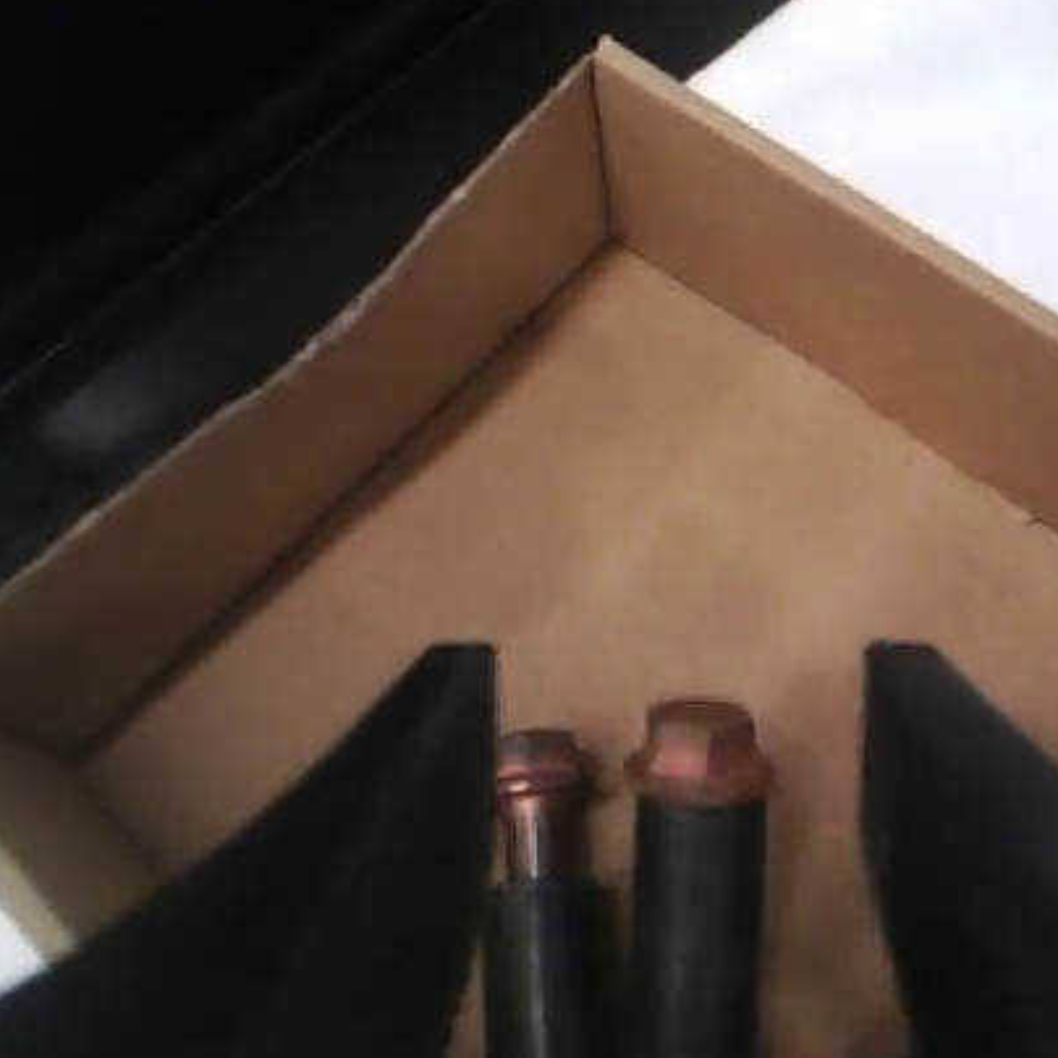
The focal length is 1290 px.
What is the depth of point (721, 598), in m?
0.217
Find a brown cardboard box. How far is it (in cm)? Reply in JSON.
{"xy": [674, 425], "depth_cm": 23.1}
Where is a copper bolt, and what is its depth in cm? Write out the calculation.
Position in the image: (703, 758)
Opposite edges: (637, 752), (760, 752)
Size in the image = 760 − 637 = 123 px
True size ≈ 1.9 cm
Depth = focal length × true size / size in the image = 1290 × 1.9 / 123 = 19.9 cm
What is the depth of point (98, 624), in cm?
19.2
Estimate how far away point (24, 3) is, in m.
0.242
